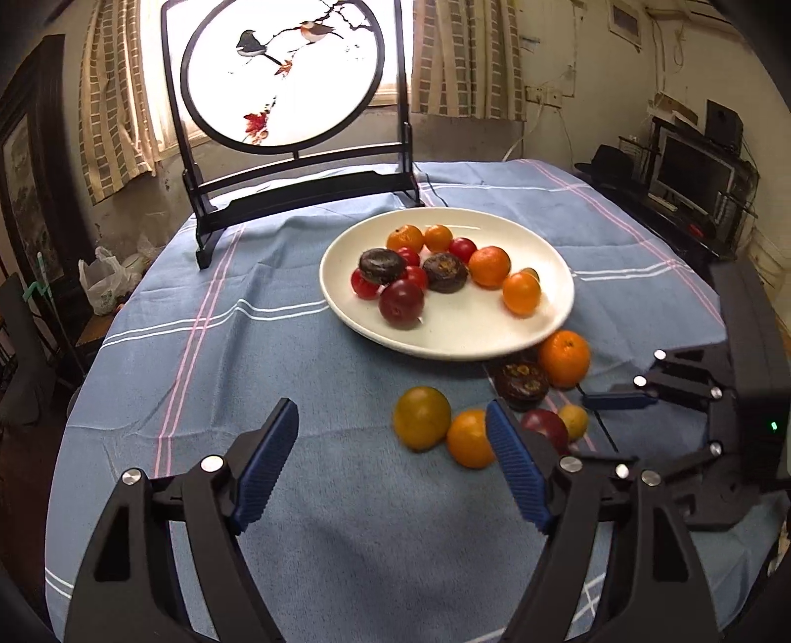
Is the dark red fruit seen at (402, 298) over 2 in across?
Nope.
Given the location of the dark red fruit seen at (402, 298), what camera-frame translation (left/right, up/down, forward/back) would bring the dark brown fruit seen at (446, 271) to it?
Left: 1.7 in; down: 1.2 in; back: 1.6 in.
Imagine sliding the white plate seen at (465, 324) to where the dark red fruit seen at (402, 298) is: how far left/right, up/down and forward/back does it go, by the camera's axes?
Left: 2.3 in; up: 0.8 in; back: 0.8 in.
